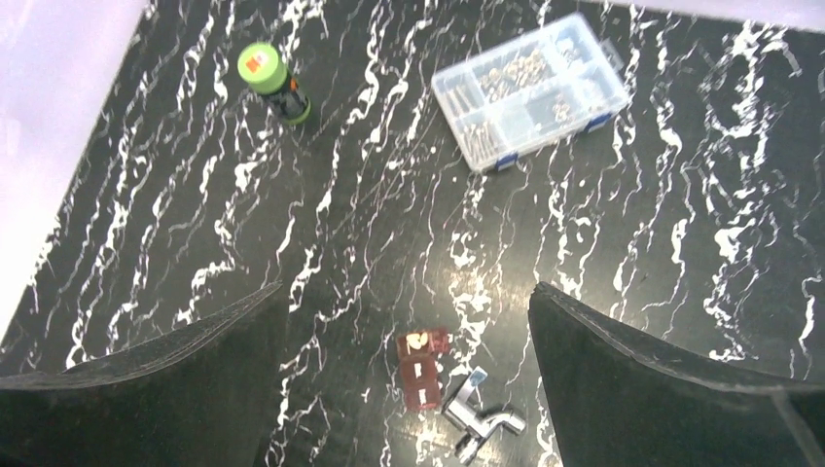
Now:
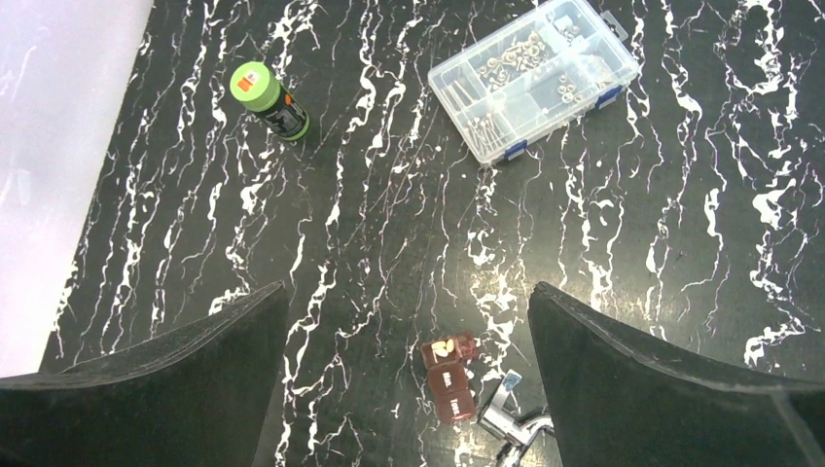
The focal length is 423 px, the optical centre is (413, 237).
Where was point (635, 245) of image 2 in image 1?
[606, 263]
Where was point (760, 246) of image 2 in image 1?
[716, 277]
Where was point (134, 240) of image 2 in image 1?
[122, 203]
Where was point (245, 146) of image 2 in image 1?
[244, 124]
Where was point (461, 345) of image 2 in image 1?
[434, 340]
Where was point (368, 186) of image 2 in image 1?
[361, 178]
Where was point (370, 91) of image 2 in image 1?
[373, 86]
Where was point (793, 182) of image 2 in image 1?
[752, 221]
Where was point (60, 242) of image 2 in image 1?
[44, 196]
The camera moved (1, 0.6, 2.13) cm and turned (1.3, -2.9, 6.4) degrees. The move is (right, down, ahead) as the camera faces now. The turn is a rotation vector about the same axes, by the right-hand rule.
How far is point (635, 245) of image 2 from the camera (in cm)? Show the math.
Match in image 1: (606, 263)
Lens distortion: small
Corrected for the turn = (606, 263) rotated by (-1.3, 2.9, -6.4) degrees = (635, 250)
Shift in y = 250 - 245 = 5 px, too small to triangulate
Depth ≈ 45.8 cm
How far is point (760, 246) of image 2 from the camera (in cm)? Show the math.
Match in image 1: (716, 277)
Lens distortion: small
Corrected for the turn = (716, 277) rotated by (-1.3, 2.9, -6.4) degrees = (753, 252)
Shift in x = 753 - 760 = -7 px, too small to triangulate
Depth ≈ 43.4 cm
